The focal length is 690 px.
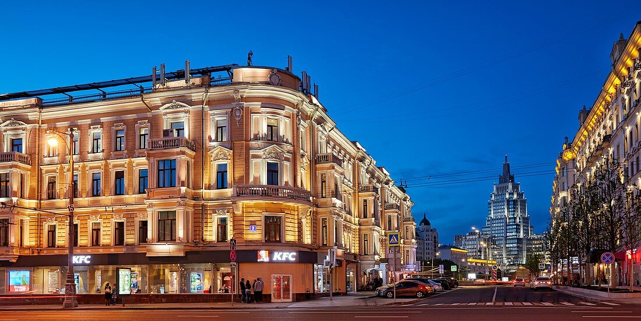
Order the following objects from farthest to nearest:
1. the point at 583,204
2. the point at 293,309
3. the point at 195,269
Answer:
the point at 583,204, the point at 195,269, the point at 293,309

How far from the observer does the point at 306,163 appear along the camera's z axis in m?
52.2

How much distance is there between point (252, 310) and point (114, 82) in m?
25.1

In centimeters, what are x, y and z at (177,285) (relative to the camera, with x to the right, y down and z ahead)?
(-998, 868, 4819)

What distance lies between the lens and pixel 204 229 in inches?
1907

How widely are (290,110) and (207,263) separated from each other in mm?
12294

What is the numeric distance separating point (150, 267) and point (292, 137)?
44.6ft

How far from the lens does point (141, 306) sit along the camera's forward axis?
4350 cm

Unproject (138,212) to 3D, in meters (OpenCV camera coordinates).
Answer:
(-13.01, 3.70, 49.53)

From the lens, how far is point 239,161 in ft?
157

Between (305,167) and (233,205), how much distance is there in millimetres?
7395

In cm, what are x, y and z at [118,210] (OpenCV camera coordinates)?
(-1468, 366, 5022)

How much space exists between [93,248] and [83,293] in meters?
3.34

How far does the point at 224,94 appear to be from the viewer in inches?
1914

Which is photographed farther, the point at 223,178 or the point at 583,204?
the point at 583,204

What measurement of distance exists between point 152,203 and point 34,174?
11.6m

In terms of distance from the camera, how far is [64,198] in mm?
51812

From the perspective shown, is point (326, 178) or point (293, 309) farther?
point (326, 178)

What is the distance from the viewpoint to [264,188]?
47.0 meters

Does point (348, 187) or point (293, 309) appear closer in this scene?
point (293, 309)

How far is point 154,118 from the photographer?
1973 inches

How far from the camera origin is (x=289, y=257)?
47875mm

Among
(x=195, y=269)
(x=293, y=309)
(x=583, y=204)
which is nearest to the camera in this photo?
(x=293, y=309)
